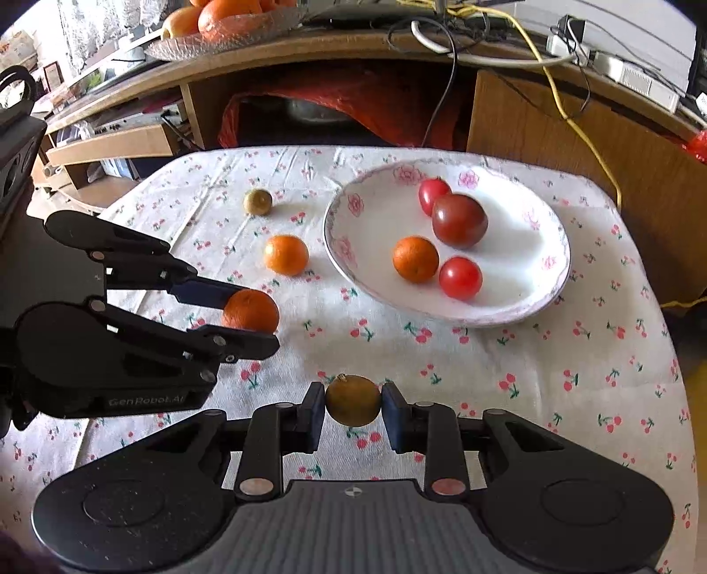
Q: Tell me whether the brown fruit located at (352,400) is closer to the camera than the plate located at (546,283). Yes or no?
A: Yes.
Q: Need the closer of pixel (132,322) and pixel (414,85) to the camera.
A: Pixel (132,322).
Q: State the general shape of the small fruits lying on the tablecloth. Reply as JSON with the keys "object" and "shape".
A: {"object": "small fruits on the tablecloth", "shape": "round"}
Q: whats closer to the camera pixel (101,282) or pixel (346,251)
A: Pixel (101,282).
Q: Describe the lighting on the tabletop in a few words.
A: Bright and fairly even.
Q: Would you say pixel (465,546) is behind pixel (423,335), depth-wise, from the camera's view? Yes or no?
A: No.
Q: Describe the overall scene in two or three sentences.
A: Black robotic grippers reach over a table covered with a white cloth printed with small red cherries. Small round fruits are on the cloth and in the grippers, and a white dish with a pink floral pattern holds several more. Behind the table is a wooden desk with cables, electronics and a bowl of orange fruit on it.
